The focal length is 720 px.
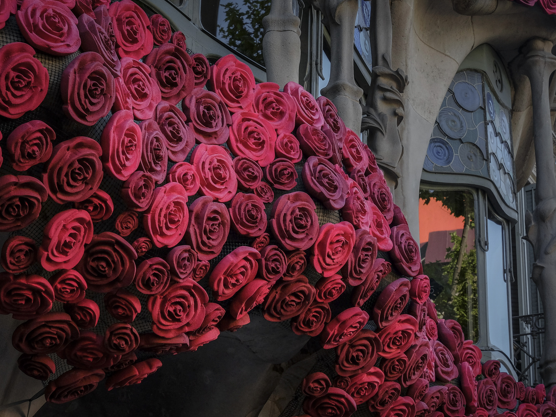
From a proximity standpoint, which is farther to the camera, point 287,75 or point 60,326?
point 287,75

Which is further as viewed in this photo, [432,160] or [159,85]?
[432,160]

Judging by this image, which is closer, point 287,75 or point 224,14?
point 287,75

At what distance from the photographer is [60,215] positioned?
8.09ft

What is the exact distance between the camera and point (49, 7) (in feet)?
8.22

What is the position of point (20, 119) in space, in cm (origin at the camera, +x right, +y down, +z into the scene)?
(-85, -29, 239)

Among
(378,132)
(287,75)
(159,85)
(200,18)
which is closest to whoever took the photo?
(159,85)

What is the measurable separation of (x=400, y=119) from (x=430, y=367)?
6.10 ft

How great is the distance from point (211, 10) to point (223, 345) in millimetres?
3604

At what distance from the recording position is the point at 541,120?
778 centimetres

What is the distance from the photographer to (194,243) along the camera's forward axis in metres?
2.85

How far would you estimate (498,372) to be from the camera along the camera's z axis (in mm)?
5414

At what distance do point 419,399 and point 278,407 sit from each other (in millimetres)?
832

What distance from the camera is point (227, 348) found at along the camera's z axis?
402 centimetres

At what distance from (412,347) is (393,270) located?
0.47 meters

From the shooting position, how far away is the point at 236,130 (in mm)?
3241

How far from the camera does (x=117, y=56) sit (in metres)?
2.85

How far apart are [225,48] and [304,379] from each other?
11.9 ft

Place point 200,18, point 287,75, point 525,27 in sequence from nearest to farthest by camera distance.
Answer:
point 287,75, point 200,18, point 525,27

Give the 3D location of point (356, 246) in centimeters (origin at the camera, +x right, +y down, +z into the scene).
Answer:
(38, 18, 351)

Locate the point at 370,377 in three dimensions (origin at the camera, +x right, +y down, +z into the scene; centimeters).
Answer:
(50, 90, 386)

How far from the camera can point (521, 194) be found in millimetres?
15312

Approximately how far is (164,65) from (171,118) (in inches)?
9.9
